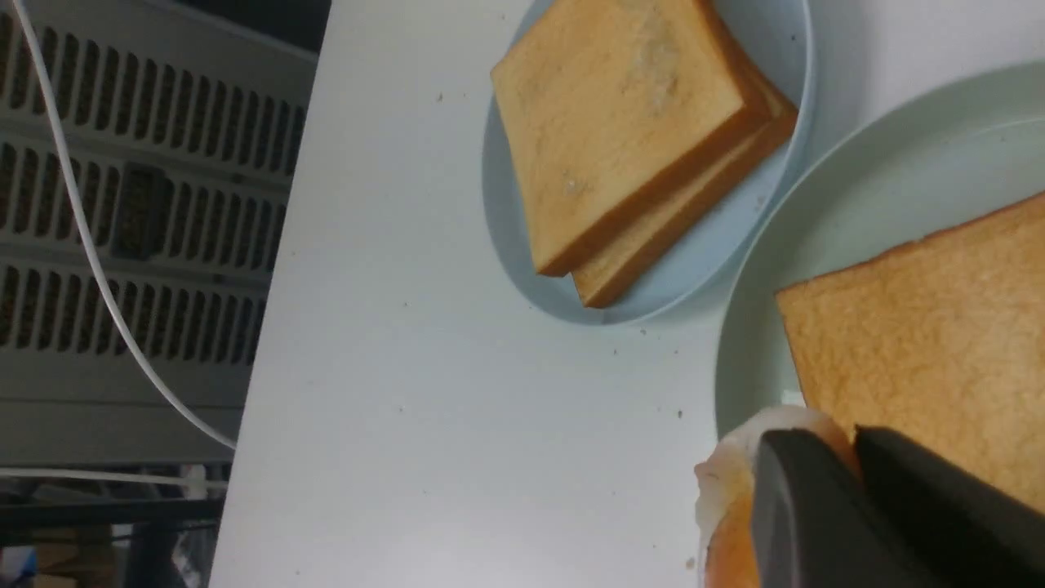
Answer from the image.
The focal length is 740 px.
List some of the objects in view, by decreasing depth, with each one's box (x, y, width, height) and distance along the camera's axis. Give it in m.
gray plastic crate: [0, 0, 316, 463]; 0.804 m
toasted bread slice: [572, 56, 225, 252]; 0.324 m
toasted bread slice: [491, 0, 278, 275]; 0.314 m
light blue plate: [482, 0, 334, 324]; 0.291 m
light blue plate: [715, 62, 330, 375]; 0.236 m
toasted bread slice: [776, 194, 269, 318]; 0.218 m

